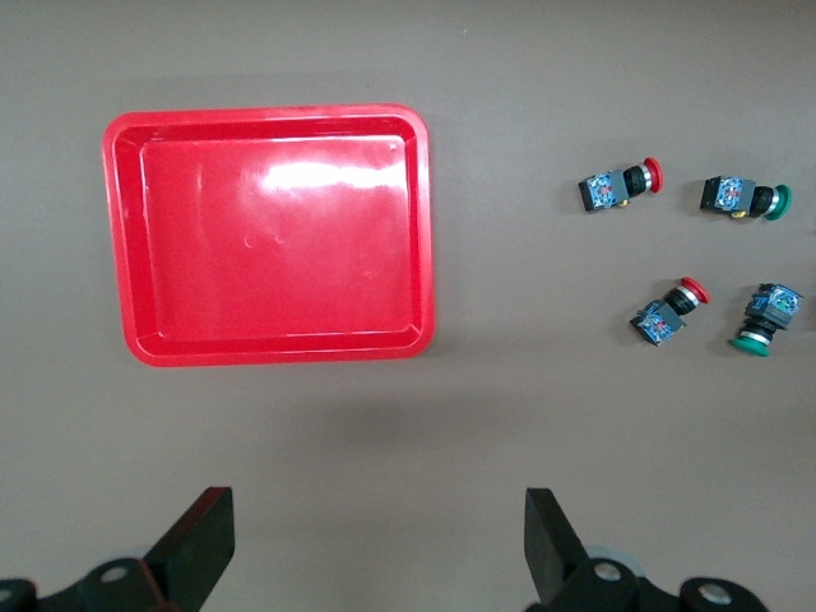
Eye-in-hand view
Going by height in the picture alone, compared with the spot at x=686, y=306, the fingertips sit lower.
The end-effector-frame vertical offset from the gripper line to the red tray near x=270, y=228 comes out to 11.9 cm up.
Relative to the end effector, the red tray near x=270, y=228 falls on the left.
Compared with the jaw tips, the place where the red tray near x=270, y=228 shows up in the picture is higher.
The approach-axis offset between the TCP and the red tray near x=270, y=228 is 38.5 cm.
